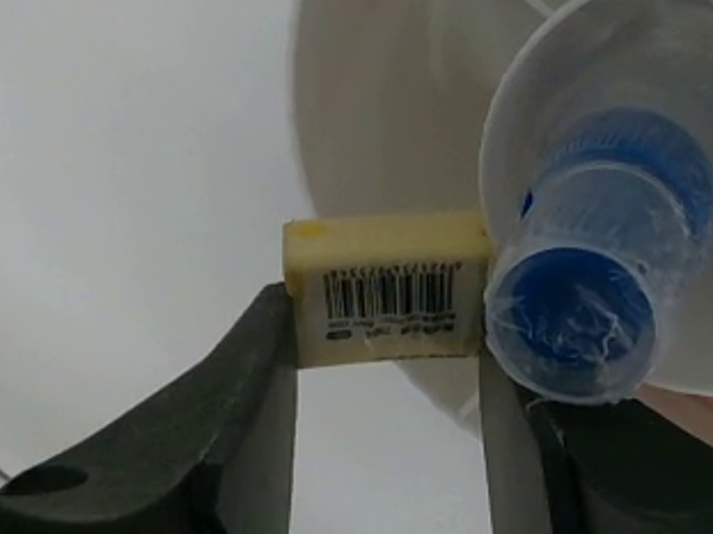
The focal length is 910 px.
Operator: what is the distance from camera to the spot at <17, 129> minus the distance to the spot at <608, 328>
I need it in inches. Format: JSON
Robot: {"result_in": 9.0}
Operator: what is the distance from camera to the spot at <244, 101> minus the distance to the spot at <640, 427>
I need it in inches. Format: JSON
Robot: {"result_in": 7.5}
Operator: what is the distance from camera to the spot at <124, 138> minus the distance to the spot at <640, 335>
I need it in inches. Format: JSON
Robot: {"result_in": 8.3}
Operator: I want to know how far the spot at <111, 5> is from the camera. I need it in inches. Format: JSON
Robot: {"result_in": 11.1}
